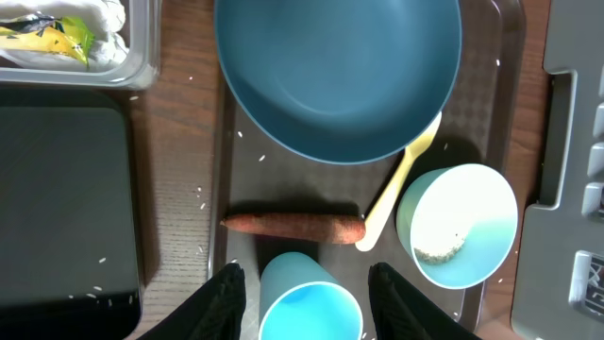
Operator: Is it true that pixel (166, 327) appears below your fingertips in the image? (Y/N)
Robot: Y
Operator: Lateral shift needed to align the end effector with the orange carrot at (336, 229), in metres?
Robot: 0.029 metres to the right
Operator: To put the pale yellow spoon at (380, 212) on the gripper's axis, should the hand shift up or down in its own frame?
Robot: down
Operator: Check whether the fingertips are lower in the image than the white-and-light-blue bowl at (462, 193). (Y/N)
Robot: Y
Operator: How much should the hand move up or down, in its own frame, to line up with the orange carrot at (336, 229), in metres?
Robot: 0.097 metres down
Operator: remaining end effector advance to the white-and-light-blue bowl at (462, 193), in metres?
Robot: 0.207 metres
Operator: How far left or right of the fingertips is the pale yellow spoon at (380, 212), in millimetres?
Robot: 76 millimetres to the right
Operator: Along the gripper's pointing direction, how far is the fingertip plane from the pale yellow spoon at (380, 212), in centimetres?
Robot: 18.4 centimetres
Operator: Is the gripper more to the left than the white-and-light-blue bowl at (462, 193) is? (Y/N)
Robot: Y
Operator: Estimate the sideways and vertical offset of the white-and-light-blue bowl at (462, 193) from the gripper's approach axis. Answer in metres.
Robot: 0.166 metres to the right, then 0.090 metres down
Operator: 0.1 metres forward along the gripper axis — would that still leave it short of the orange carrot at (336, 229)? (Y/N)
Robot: Y
